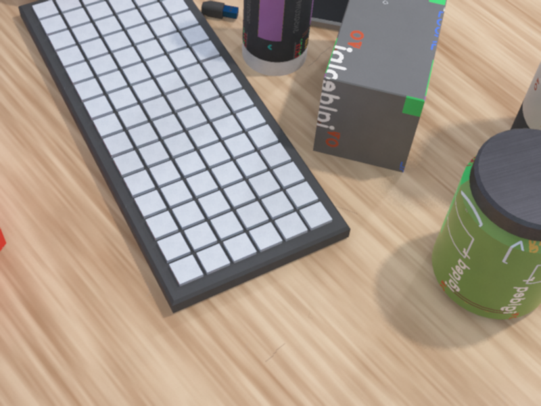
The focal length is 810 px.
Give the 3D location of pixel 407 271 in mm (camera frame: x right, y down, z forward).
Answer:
(91, 45, 542)

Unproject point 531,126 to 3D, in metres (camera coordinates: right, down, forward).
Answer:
(0.181, -0.053, 0.566)

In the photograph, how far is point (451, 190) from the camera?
0.58 metres

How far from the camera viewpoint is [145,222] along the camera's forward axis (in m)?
0.54

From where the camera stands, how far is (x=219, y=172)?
1.838ft

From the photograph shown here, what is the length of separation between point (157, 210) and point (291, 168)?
0.10 metres

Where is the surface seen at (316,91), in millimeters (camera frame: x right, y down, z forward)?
(36, -86, 632)

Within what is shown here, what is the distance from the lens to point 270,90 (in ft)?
2.07

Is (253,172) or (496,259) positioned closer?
(496,259)

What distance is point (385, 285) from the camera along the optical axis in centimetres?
53.5

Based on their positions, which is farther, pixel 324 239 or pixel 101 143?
pixel 101 143

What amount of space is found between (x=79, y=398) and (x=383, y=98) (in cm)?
26.8

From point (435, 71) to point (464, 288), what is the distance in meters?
0.21

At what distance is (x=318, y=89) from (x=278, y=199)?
124mm

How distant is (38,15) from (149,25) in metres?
0.09

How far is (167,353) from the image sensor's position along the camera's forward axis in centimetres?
49.9

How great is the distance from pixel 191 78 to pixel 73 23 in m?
0.11

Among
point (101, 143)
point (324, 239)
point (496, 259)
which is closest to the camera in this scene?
point (496, 259)

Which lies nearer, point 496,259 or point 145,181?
point 496,259

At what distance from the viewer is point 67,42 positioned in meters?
0.62

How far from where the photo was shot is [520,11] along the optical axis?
69.8 centimetres

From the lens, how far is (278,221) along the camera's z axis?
1.769ft

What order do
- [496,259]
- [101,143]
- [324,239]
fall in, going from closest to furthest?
[496,259]
[324,239]
[101,143]
